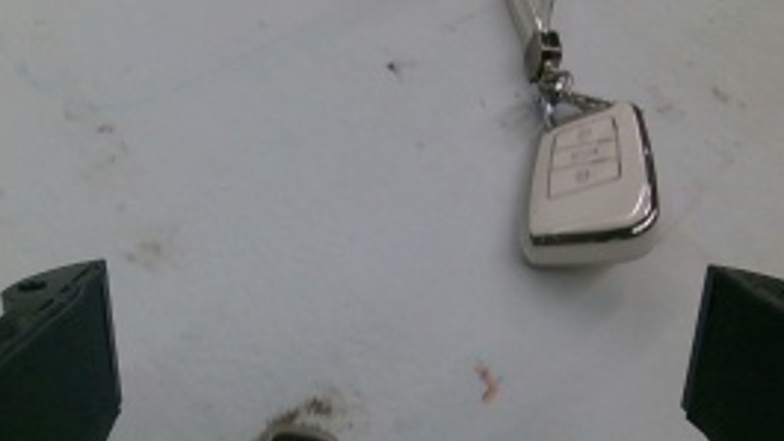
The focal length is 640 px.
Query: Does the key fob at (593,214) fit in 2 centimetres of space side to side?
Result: No.
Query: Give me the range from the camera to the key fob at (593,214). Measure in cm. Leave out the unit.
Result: 19.6
